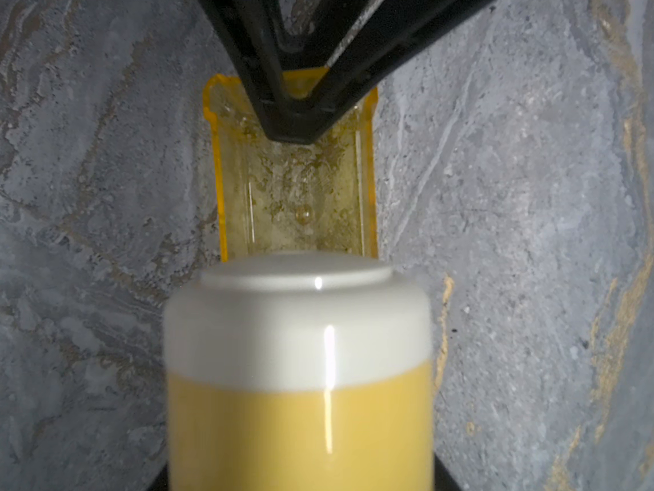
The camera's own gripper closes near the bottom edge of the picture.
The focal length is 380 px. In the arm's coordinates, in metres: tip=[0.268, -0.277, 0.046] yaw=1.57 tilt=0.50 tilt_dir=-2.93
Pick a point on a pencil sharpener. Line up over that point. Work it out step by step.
Pencil sharpener: at (299, 430)
Where the gripper would land: (320, 401)
Error right in the image ≈ 0.003 m
Error up in the image ≈ 0.023 m, after correcting for the viewing angle (in raw pixels, the point is below the landing spot)
Image right, in the arm's axes = (cos(yaw), sin(yaw)) = (cos(1.57), sin(1.57)) = (0.001, 1.000)
Image up, in the arm's axes = (-sin(yaw), cos(yaw)) = (-1.000, 0.001)
Move = error right × image right + error up × image up = 0.003 × (0.001, 1.000) + 0.023 × (-1.000, 0.001) = (-0.023, 0.003) m
Goal = tip + move = (0.268, -0.277) + (-0.023, 0.003) = (0.245, -0.274) m
Length of the move = √((-0.023)² + 0.003²) = 0.023 m
Lined up before moving (within 0.02 m)? 0.023 ≥ 0.02, so no
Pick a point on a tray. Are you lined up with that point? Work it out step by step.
Tray: at (294, 198)
Where the gripper would land: (320, 401)
Error right in the image ≈ -0.009 m
Error up in the image ≈ 0.066 m
Image right, in the arm's axes = (cos(yaw), sin(yaw)) = (cos(1.57), sin(1.57)) = (0.001, 1.000)
Image up, in the arm's axes = (-sin(yaw), cos(yaw)) = (-1.000, 0.001)
Move = error right × image right + error up × image up = -0.009 × (0.001, 1.000) + 0.066 × (-1.000, 0.001) = (-0.066, -0.009) m
Goal = tip + move = (0.268, -0.277) + (-0.066, -0.009) = (0.202, -0.286) m
Length of the move = √((-0.066)² + (-0.009)²) = 0.067 m
Lined up (within 0.02 m)? 0.067 ≥ 0.02, so no
